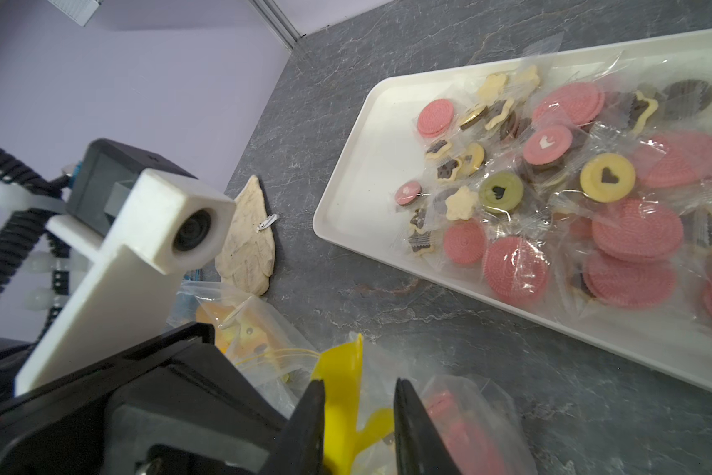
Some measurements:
Operator: Determine the left-right offset of the white tray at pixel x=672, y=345 from the fingertips.
Robot: For the white tray: 190 mm right.
Operator: Hey, is the pink cookie at pixel x=547, y=144 within 100 mm of your fingertips right now?
Robot: no
Operator: how far till the fingertips are even with the white tray
Robot: Around 63 mm to go.
